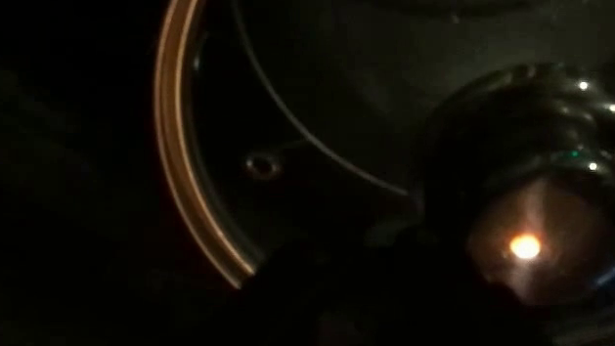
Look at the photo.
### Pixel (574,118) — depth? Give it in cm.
Pixel (574,118) sits about 14.2 centimetres away.

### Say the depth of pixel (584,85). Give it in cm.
It's 14.6 centimetres away.

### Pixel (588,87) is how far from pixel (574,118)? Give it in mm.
approx 9 millimetres

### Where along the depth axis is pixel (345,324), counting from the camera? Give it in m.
It's 0.118 metres away.

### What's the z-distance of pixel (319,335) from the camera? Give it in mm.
About 114 millimetres from the camera.

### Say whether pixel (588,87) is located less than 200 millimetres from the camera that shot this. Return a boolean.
True

